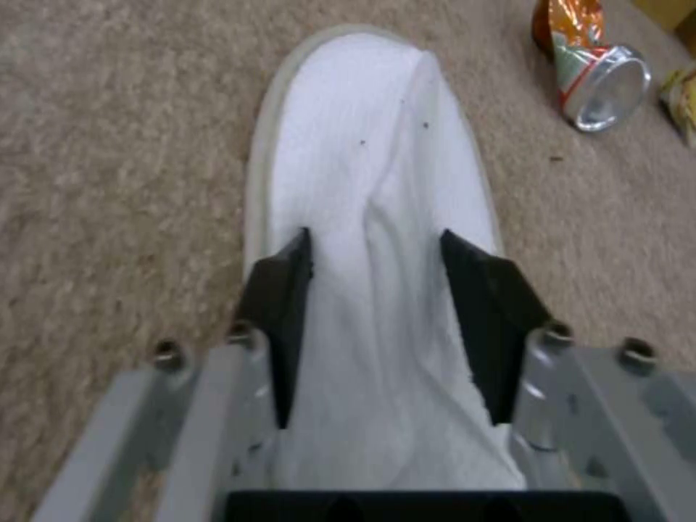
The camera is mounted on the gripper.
<question>What distance is point (604, 248) from the camera at?
a) 22.0 centimetres b) 13.7 centimetres</question>
<answer>a</answer>
<question>Would you say point (264, 71) sits under 39 centimetres away from the camera?
a) No b) Yes</question>
<answer>b</answer>
<question>What's the length of the vector from point (581, 191) to point (284, 286)?
a) 57.1 centimetres b) 14.7 centimetres c) 23.1 centimetres d) 36.3 centimetres</question>
<answer>c</answer>
<question>Camera-to-point (581, 191) range?
a) 23.5 centimetres b) 47.1 centimetres</question>
<answer>a</answer>
<question>distance from camera to point (310, 264)?
a) 21.0 centimetres b) 12.0 centimetres c) 6.9 centimetres</question>
<answer>b</answer>
<question>What is the distance between point (604, 248) and point (310, 264), measured point to point?
a) 20.3 centimetres b) 10.0 centimetres</question>
<answer>a</answer>
<question>If I drew a straight line from point (264, 71) to point (440, 423), how long would it be?
a) 13.9 centimetres b) 26.2 centimetres c) 49.6 centimetres</question>
<answer>a</answer>
<question>What depth does the camera see point (257, 338) at?
a) 7.9 centimetres b) 4.3 centimetres c) 14.3 centimetres d) 2.4 centimetres</question>
<answer>a</answer>
